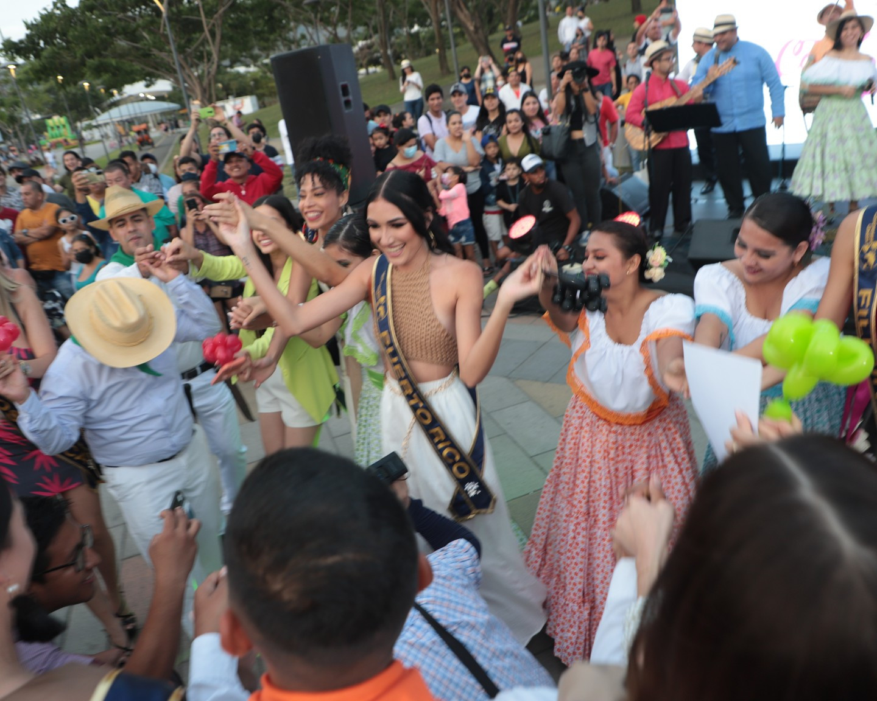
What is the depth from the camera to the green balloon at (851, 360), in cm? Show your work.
Edge pixels: (859, 338), (840, 385)
Physical size across the view ≈ 12.5 cm
Size in the image = √((859 − 840)² + (385 − 338)²) = 51 px
Focal length ≈ 670 px
Depth = focal length × physical size ÷ size in the image = 670 × 12.5 ÷ 51 = 164.2 cm
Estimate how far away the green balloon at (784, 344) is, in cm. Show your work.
Edge pixels: (800, 311), (776, 368)
Physical size across the view ≈ 15.5 cm
Size in the image = √((800 − 776)² + (368 − 311)²) = 62 px
Depth = focal length × physical size ÷ size in the image = 670 × 15.5 ÷ 62 = 167.5 cm
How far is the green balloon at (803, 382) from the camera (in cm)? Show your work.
Edge pixels: (807, 371), (784, 398)
Physical size across the view ≈ 9.3 cm
Size in the image = √((807 − 784)² + (398 − 371)²) = 35 px
Depth = focal length × physical size ÷ size in the image = 670 × 9.3 ÷ 35 = 178.0 cm
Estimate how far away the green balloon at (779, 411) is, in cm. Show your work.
Edge pixels: (764, 411), (792, 411)
Physical size across the view ≈ 7.1 cm
Size in the image = 792 − 764 = 28 px
Depth = focal length × physical size ÷ size in the image = 670 × 7.1 ÷ 28 = 169.9 cm
